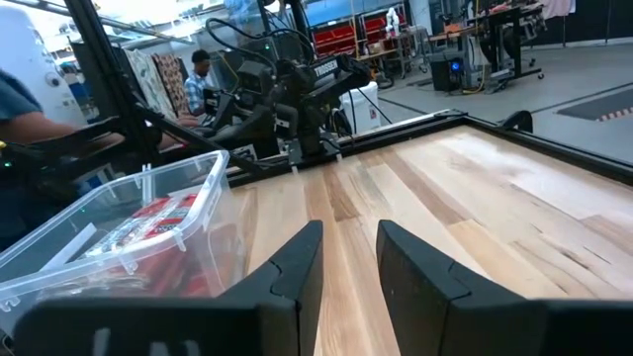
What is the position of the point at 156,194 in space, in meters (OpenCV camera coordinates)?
(-0.245, 0.020, 0.470)

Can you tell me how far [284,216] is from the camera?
57.6cm

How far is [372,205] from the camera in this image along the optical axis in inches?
20.89

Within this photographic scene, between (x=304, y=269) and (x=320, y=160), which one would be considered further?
(x=320, y=160)

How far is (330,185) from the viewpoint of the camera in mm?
652

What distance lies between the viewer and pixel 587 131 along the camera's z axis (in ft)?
8.842

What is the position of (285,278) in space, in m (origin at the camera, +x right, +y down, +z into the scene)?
(-0.007, 0.020, 0.066)

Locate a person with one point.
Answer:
(199, 73)

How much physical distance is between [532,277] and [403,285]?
305 millimetres

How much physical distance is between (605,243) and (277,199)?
0.511m

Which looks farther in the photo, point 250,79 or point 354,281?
point 250,79

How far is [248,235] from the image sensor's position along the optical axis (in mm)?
545

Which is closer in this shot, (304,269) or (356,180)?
(304,269)

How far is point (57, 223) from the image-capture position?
14.36 inches

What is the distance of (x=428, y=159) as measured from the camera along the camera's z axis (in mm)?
650

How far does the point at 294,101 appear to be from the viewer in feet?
2.271

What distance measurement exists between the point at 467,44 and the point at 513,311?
18.494 feet
